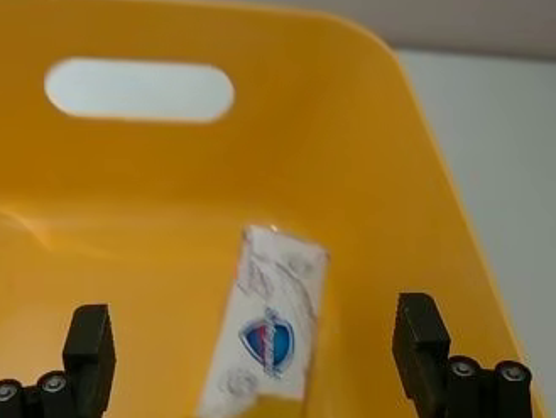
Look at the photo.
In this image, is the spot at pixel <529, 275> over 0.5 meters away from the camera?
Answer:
no
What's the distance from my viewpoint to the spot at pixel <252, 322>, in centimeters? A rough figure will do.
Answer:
About 24 centimeters from the camera.
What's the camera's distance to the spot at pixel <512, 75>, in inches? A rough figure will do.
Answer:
That's 18 inches.
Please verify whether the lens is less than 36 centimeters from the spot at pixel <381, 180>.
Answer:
yes
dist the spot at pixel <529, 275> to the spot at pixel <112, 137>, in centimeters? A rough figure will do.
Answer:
It's about 23 centimeters.
